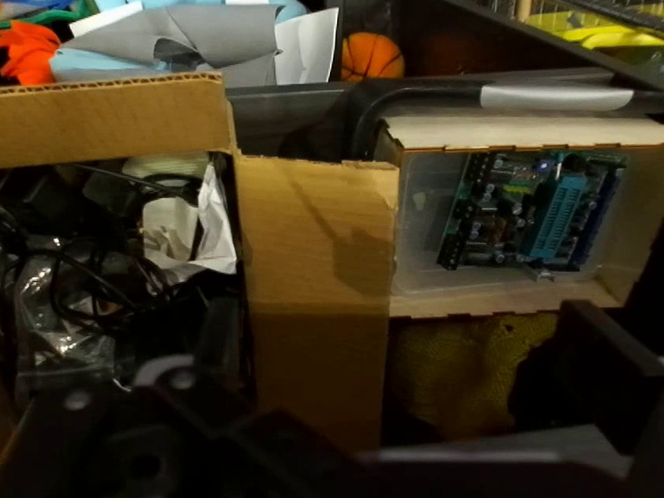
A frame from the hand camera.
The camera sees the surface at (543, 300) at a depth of 46.3 centimetres.
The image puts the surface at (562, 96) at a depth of 38.7 centimetres.
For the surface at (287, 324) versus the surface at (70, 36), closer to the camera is the surface at (287, 324).
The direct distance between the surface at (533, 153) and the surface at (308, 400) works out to 25.1 centimetres.
